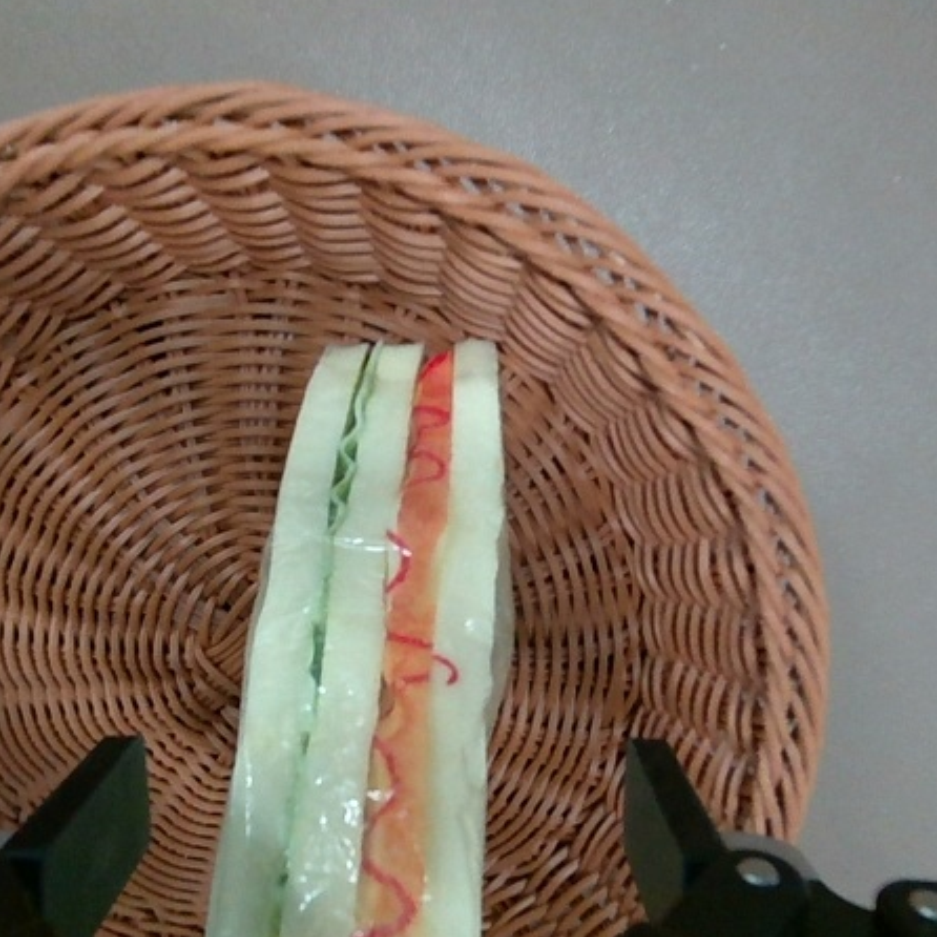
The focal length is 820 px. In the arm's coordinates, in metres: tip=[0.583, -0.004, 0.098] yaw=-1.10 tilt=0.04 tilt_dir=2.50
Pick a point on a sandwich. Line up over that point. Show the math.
Sandwich: at (381, 648)
Spot straight below the gripper: (392, 750)
Gap right in the image ~ -0.002 m
Gap up in the image ~ 0.021 m
Image right, in the arm's axes = (cos(yaw), sin(yaw)) = (cos(-1.10), sin(-1.10)) = (0.454, -0.891)
Image up, in the arm's axes = (-sin(yaw), cos(yaw)) = (0.891, 0.454)
Move = gap right * image right + gap up * image up = -0.002 * (0.454, -0.891) + 0.021 * (0.891, 0.454) = (0.018, 0.011) m
New position = tip + move = (0.583, -0.004) + (0.018, 0.011) = (0.601, 0.007) m
Distance to move = sqrt(0.018**2 + 0.011**2) = 0.021 m
Lined up to begin with (within 0.02 m)? 0.021 >= 0.02, so no
